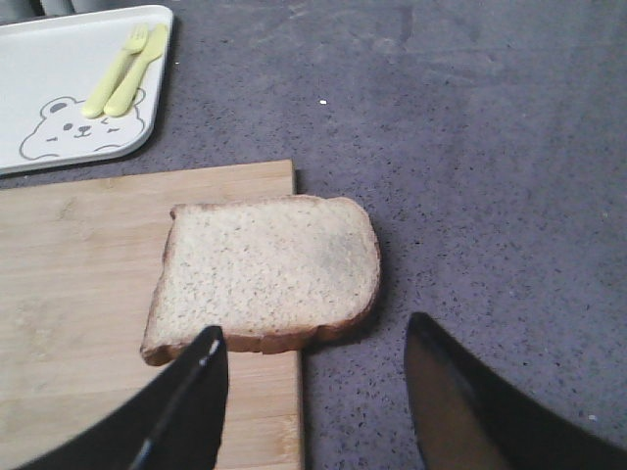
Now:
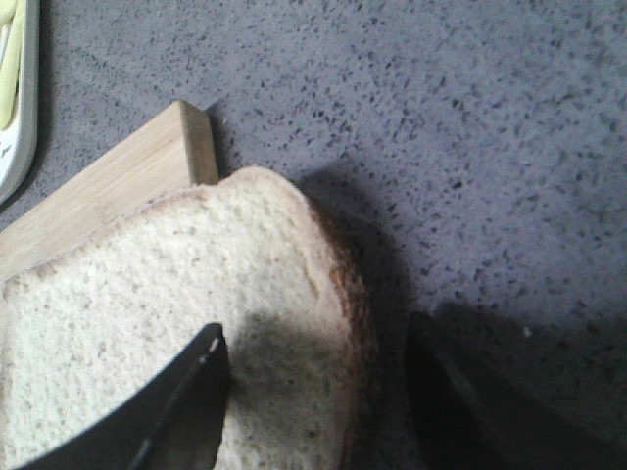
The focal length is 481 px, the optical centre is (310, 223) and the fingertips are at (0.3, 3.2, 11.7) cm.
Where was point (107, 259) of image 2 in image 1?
[255, 212]
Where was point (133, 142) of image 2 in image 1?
[252, 167]
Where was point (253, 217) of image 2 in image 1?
[341, 216]
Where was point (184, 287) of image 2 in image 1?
[301, 233]
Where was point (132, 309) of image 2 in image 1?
[269, 235]
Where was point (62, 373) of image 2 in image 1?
[217, 253]
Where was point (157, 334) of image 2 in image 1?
[283, 247]
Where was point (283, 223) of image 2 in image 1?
[355, 222]
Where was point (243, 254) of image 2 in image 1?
[334, 228]
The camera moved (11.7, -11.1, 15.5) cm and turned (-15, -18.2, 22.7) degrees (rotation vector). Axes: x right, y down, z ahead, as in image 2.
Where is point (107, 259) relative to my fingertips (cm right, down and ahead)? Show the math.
Same point in image 1: (255, 212)
Lens distortion: small
Without the rotation = (255, 212) rotated by (15, 18.2, -22.7) degrees = (381, 76)
Shift in x = 381 − 107 = 274 px
Pixels from centre = 381 − 310 = 71 px
Depth = (focal length × move right − pixels from centre × move ahead) ÷ shift = (481 × 11.7 − 71 × 15.5) ÷ 274 = (5627.7 − 1100.5) ÷ 274 = 4527.2 ÷ 274 = 16.5 cm
Right of the camera = (x − centre x) × depth ÷ focal length = (107 − 310) × 16.5 ÷ 481 = -7.0 cm
Down from the camera = (y − centre y) × depth ÷ focal length = (259 − 223) × 16.5 ÷ 481 = 1.2 cm
From the fingertips = (right, down, depth) − fingertips = (-7.0, 1.2, 16.5) − (0.3, 3.2, 11.7) = (-7.3, -2.0, 4.8) cm
Would the fingertips close on that exact spot? no
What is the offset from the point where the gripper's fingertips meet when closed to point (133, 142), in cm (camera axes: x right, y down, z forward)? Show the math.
Same point in image 1: (252, 167)
Lens distortion: small
Without the rotation = (252, 167) rotated by (15, 18.2, -22.7) degrees = (359, 32)
Shift in x = 359 − 133 = 226 px
Pixels from centre = 359 − 310 = 49 px
Depth = (focal length × move right − pixels from centre × move ahead) ÷ shift = (481 × 11.7 − 49 × 15.5) ÷ 226 = (5627.7 − 759.5) ÷ 226 = 4868.2 ÷ 226 = 21.5 cm
Right of the camera = (x − centre x) × depth ÷ focal length = (133 − 310) × 21.5 ÷ 481 = -7.9 cm
Down from the camera = (y − centre y) × depth ÷ focal length = (142 − 223) × 21.5 ÷ 481 = -3.6 cm
From the fingertips = (right, down, depth) − fingertips = (-7.9, -3.6, 21.5) − (0.3, 3.2, 11.7) = (-8.2, -6.8, 9.8) cm
Would the fingertips close on that exact spot? no
